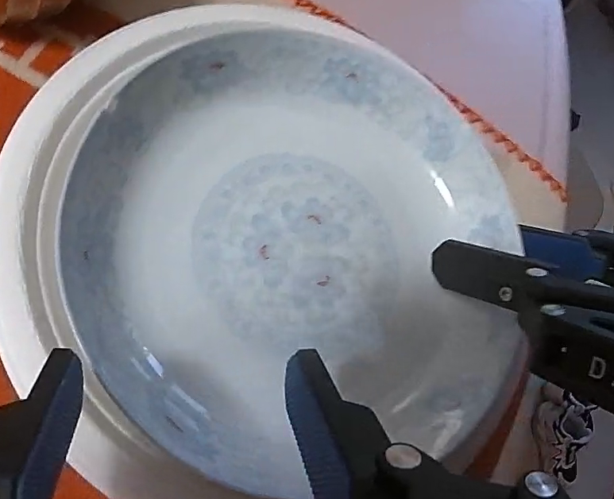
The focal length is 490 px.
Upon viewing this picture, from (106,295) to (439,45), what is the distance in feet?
0.815

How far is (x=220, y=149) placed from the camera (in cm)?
19.1

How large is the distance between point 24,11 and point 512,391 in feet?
0.847

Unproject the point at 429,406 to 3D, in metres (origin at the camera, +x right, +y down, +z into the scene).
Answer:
(0.047, 0.057, 0.171)

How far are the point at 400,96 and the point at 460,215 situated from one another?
2.24 inches

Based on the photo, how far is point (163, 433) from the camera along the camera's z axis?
0.133m

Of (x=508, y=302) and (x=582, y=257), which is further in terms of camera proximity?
(x=582, y=257)

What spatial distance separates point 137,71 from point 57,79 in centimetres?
3.6

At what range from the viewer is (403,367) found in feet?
0.594

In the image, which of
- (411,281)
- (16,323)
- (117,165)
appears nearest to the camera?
(16,323)

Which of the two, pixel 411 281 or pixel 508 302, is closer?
pixel 508 302

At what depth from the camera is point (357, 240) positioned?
0.198 metres

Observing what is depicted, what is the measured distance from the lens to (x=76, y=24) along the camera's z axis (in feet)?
0.657

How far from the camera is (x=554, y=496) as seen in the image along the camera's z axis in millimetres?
69

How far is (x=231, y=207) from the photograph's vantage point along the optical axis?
0.186 m

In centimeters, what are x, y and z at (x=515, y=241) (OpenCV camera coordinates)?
(8.7, -0.3, 18.9)

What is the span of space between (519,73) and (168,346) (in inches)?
11.66

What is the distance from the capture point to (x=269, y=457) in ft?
0.489

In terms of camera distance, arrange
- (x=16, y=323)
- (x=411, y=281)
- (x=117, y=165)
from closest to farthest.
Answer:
(x=16, y=323) < (x=117, y=165) < (x=411, y=281)

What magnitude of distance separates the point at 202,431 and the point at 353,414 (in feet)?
0.237

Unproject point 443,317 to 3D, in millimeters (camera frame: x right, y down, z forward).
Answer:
(55, 26, 187)

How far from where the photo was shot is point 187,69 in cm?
17.8
